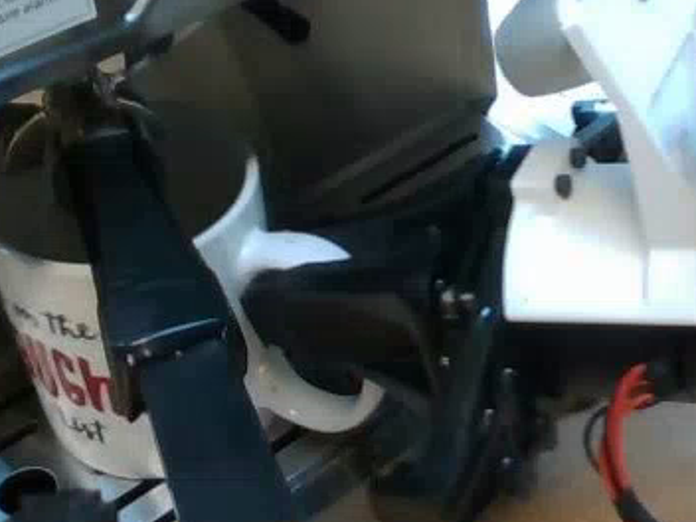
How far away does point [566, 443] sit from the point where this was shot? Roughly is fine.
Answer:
0.46 metres
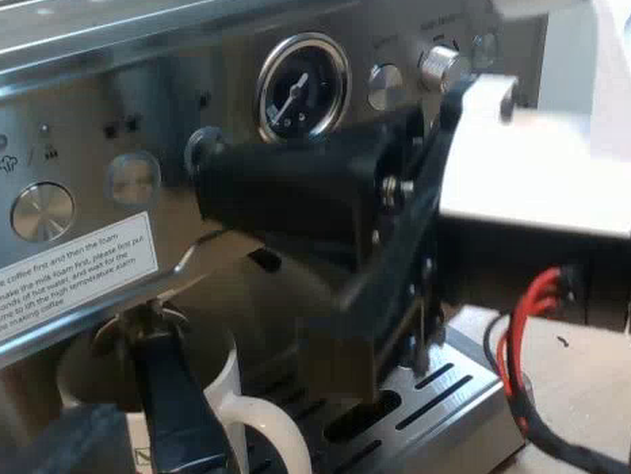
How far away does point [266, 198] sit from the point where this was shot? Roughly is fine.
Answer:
0.26 metres
